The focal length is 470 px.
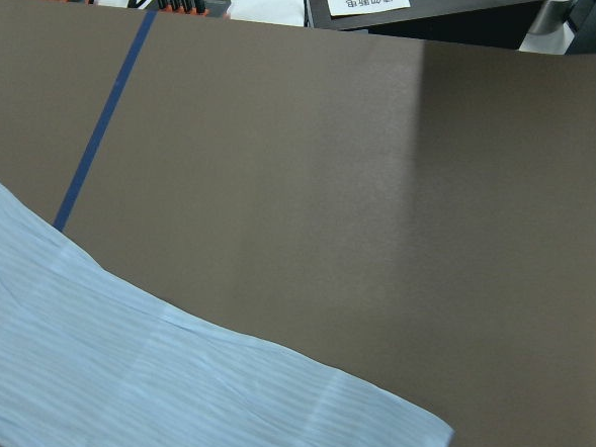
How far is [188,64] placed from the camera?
41.1 cm

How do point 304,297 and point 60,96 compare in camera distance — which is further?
point 60,96

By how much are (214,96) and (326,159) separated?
0.11m

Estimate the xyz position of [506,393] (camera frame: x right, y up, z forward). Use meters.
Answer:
(0.131, -0.107, 0.293)

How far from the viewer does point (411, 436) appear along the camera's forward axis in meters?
0.29

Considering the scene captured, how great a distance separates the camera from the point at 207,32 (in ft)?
1.39

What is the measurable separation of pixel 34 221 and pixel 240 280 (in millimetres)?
171

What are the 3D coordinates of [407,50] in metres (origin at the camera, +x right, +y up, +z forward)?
(0.094, 0.149, 0.398)

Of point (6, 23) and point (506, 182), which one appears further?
point (6, 23)

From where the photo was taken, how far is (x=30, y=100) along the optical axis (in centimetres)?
41.1

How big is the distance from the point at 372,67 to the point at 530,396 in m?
0.28

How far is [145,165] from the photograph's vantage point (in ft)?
1.24

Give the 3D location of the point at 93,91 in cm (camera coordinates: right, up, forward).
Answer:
(-17.8, 11.5, 40.9)

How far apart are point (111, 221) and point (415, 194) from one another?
0.23 m

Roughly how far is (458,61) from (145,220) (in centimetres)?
28.7

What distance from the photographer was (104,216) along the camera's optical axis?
0.36 m

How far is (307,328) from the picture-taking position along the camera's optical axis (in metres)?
0.32

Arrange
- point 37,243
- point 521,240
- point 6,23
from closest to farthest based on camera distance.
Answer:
point 521,240, point 37,243, point 6,23

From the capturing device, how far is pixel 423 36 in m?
0.47

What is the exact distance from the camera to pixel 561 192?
1.112ft

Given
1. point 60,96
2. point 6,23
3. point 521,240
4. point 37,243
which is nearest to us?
point 521,240

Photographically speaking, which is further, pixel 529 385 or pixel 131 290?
pixel 131 290

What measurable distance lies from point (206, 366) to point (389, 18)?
0.36m
